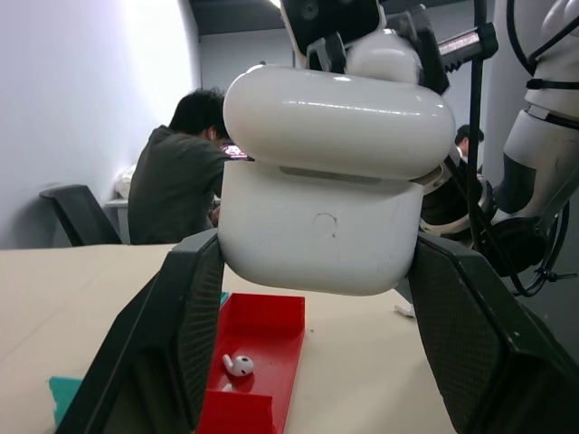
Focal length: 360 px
Would you say the red tray at x=261, y=357 lies more than 55 cm from where the camera is? (yes/no)
Answer:
no
I'd like to know the distance between the red tray at x=261, y=357 and the white case at x=336, y=183. (in centimetres) Roughly is fine.
Answer:
27 cm
Is the spot at pixel x=229, y=352 nearer to the camera than the white case at x=336, y=183, or the other way round?
Answer:
the white case at x=336, y=183
Can you tell if the spot at pixel x=261, y=296 is more than 70 cm away from the camera? (yes/no)
Answer:
no
What depth does the camera see the spot at pixel x=123, y=316 at in centimetres? Roughly is fine.
Answer:
7 cm
Which of these is closer to the viewer: the spot at pixel x=131, y=322 or the spot at pixel x=223, y=216?
Answer:
the spot at pixel x=131, y=322
